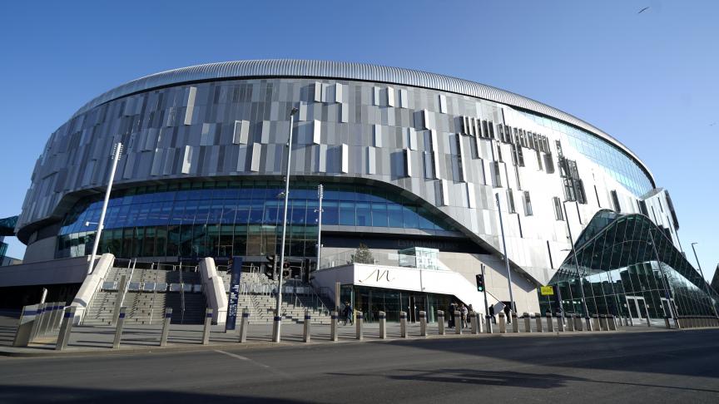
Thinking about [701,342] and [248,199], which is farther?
[248,199]

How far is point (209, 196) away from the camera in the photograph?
4238 cm

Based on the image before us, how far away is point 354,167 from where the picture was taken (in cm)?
4156

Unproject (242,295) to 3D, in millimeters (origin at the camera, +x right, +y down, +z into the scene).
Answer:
(-9204, 7370, 27109)

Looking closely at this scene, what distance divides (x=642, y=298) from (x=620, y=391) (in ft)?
155

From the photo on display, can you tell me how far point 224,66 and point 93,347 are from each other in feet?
141

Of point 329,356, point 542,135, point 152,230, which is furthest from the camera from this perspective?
point 542,135

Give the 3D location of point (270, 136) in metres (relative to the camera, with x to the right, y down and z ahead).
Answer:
(-10.84, -7.99, 42.12)

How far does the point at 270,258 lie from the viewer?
16531 mm

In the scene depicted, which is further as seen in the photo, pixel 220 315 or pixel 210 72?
pixel 210 72

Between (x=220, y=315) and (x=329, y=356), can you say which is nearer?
(x=329, y=356)

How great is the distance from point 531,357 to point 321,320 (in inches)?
688

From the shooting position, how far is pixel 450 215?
4169 centimetres

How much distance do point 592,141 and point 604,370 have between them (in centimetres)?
6505

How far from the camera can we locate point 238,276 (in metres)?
18.8

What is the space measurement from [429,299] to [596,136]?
2054 inches

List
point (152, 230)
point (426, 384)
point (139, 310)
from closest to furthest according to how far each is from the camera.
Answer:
point (426, 384) → point (139, 310) → point (152, 230)

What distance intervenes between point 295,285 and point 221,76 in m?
31.0

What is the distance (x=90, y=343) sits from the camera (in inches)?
480

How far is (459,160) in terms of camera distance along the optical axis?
44.9 metres

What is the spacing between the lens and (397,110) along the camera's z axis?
45406mm

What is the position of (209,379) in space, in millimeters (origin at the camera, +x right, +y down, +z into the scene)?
(-2995, 3543, 6867)

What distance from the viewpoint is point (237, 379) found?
6.87 metres
